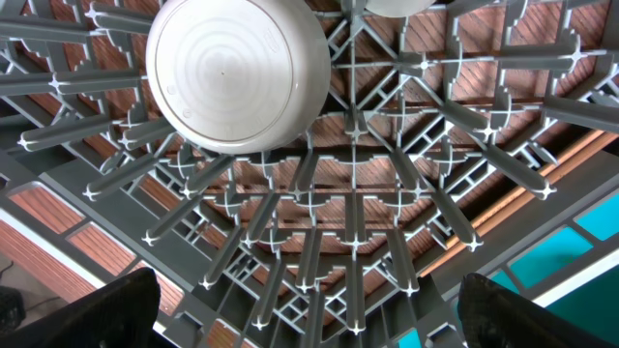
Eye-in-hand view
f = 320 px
Operator: I need the approach-axis distance from the fingertips to the white bowl @ 239,59. Give it in m. Just the number.
Robot: 0.113
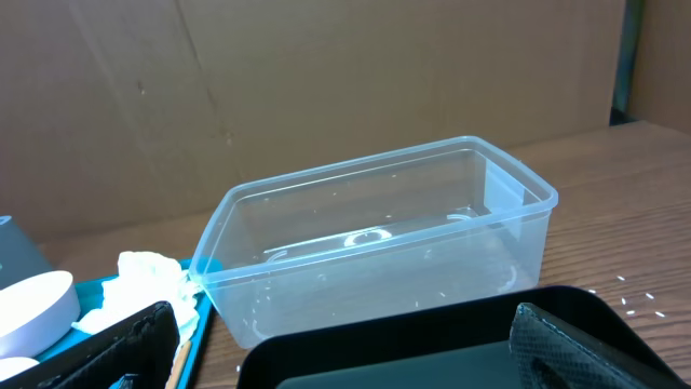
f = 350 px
Operator: I need the approach-axis distance from the fingertips to the white bowl @ 54,313. Give it in m. Just the number.
Robot: 0.205
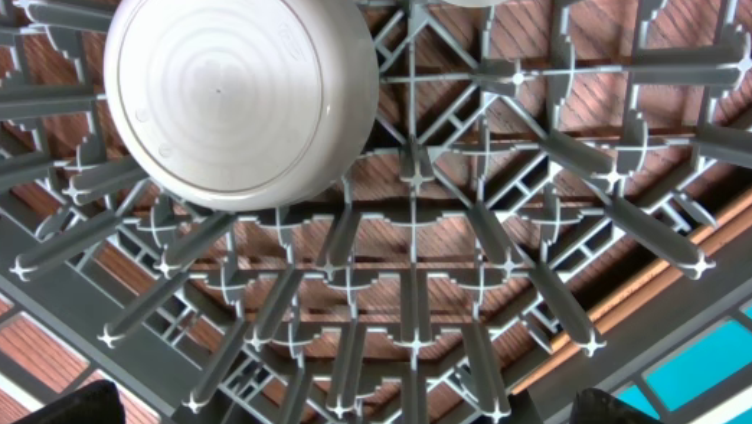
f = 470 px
Operator: I need the approach-axis distance from the fingertips to the white bowl @ 242,69. Give it in m. Just the number.
Robot: 0.113
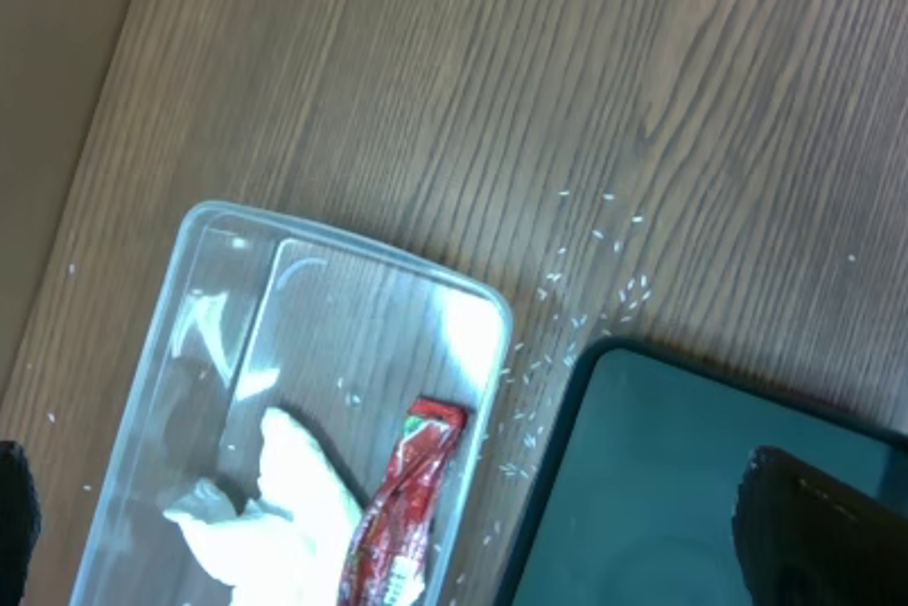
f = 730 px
Operator: I need the approach-axis distance from the fingertips to the red wrapper. Give it in m. Just the number.
Robot: 0.213
